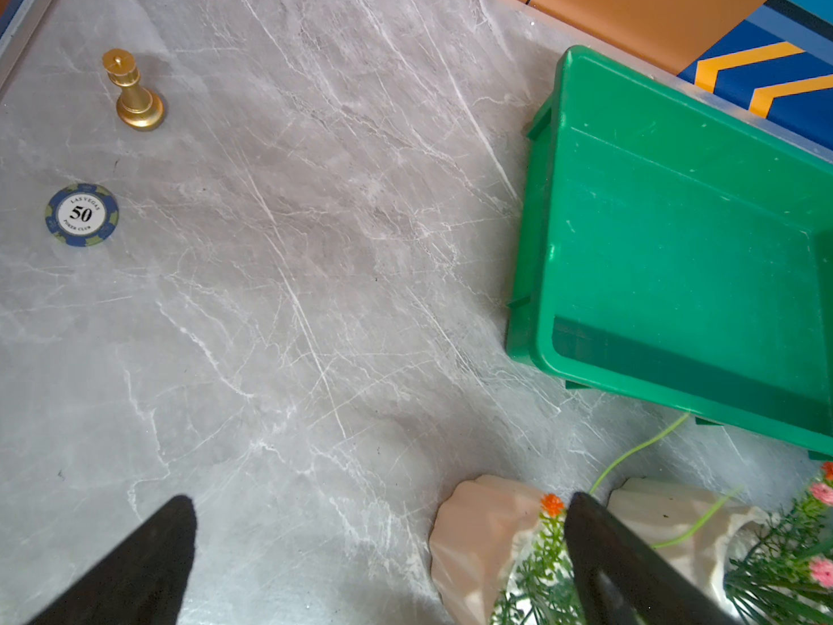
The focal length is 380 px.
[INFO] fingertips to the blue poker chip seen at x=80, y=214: 27 cm
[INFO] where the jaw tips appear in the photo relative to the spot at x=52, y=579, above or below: above
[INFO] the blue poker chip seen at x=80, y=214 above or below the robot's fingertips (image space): above
